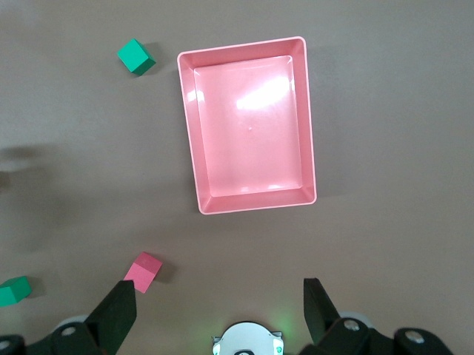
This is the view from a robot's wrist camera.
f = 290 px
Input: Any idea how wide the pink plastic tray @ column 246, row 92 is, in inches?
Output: 9.8 inches
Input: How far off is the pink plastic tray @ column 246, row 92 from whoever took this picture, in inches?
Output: 25.1 inches
